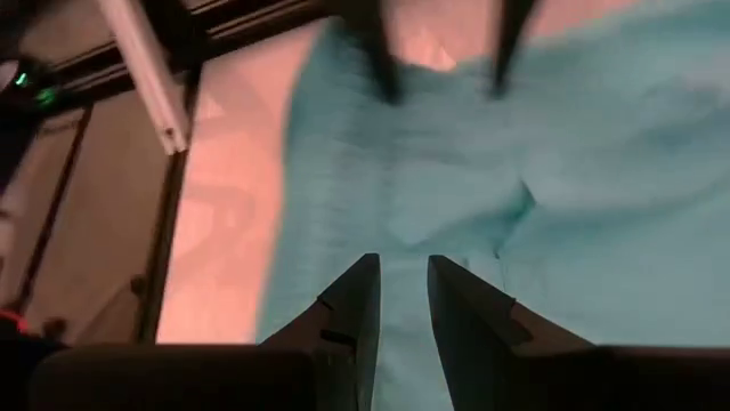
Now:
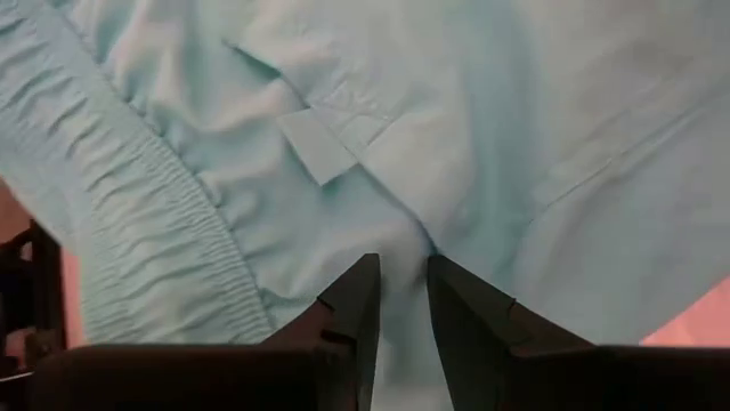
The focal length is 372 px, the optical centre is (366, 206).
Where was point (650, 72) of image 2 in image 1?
out of view
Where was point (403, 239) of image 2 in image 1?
out of view
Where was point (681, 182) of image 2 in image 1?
out of view
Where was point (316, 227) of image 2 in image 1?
out of view
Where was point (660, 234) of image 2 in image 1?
out of view
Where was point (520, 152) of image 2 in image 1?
out of view
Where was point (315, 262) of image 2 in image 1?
out of view
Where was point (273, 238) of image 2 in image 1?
out of view
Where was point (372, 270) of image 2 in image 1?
on the gripper
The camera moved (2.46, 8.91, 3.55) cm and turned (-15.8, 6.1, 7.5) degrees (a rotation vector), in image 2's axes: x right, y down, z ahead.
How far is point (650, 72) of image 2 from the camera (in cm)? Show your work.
In image 1: out of view, so can't triangulate
Depth ~ 11.7 cm
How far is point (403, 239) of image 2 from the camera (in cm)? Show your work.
In image 1: out of view, so can't triangulate
Depth ~ 12.1 cm
